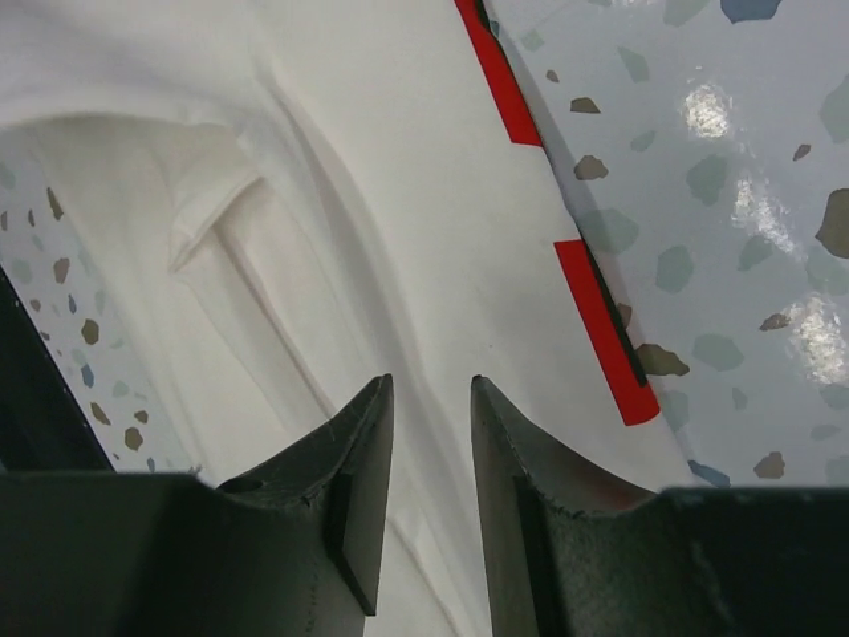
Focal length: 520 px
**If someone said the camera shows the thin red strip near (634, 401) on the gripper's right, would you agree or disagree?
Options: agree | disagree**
agree

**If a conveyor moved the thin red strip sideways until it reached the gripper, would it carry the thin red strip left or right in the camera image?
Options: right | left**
left

